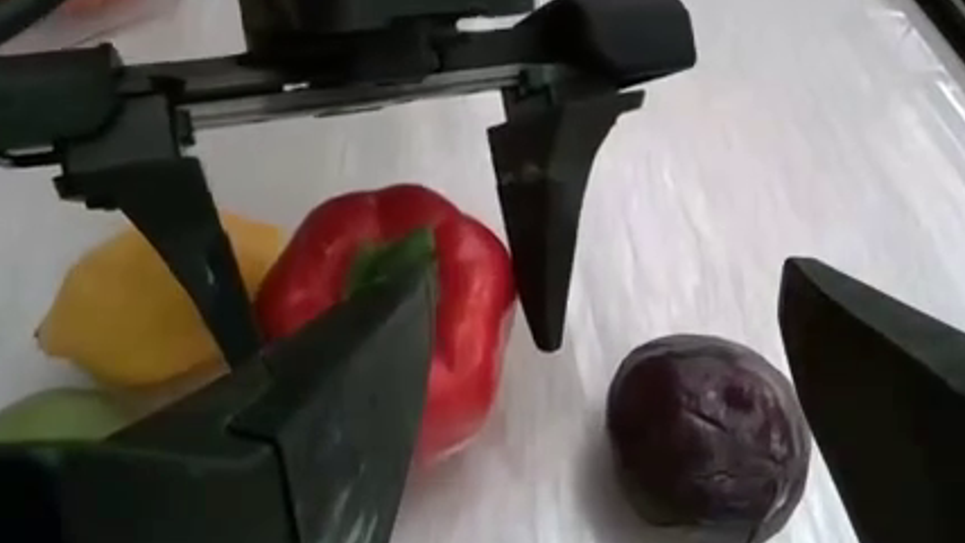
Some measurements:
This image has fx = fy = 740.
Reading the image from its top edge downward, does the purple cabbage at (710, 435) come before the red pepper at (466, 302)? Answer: no
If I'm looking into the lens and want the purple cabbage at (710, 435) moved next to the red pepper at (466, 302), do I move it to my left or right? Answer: right
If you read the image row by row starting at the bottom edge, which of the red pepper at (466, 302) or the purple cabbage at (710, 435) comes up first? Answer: the purple cabbage
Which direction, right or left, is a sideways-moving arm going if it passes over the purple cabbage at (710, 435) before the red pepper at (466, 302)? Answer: left
